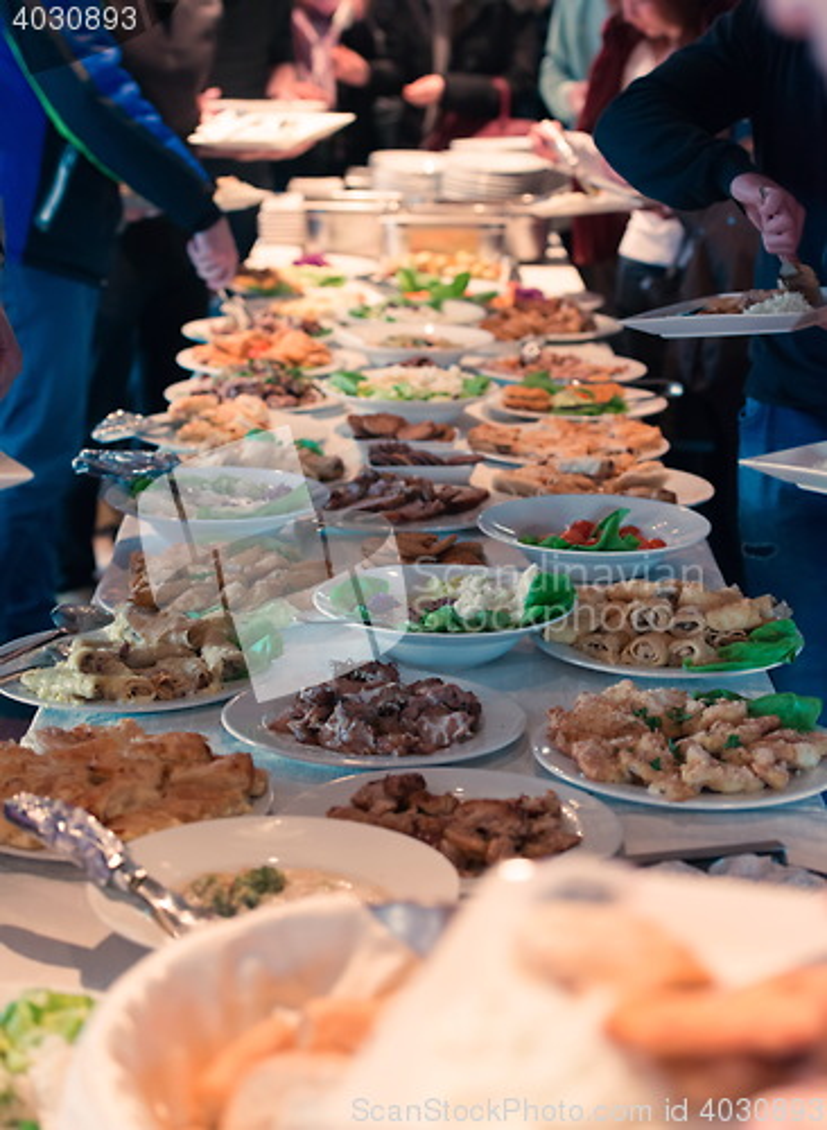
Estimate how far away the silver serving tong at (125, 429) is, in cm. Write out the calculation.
Edges: (92, 430), (170, 430)
True size ~ 14.0 cm
Size in pixels = 170 - 92 = 78 px
Focal length ~ 1450 px
Depth = focal length * true size / size in pixels = 1450 * 14.0 / 78 = 260.3 cm
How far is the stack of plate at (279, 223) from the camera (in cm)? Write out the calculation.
Edges: (281, 193), (281, 246)
True size ~ 17.4 cm
Size in pixels = 246 - 193 = 53 px
Depth = focal length * true size / size in pixels = 1450 * 17.4 / 53 = 476.0 cm
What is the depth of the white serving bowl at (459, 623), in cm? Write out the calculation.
Edges: (313, 606), (573, 606)
True size ~ 29.1 cm
Size in pixels = 573 - 313 = 260 px
Depth = focal length * true size / size in pixels = 1450 * 29.1 / 260 = 162.3 cm
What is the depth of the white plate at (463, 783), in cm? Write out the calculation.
Edges: (288, 796), (625, 844)
True size ~ 30.5 cm
Size in pixels = sqrt((625 - 288)**2 + (844 - 796)**2) = 340 px
Depth = focal length * true size / size in pixels = 1450 * 30.5 / 340 = 130.1 cm
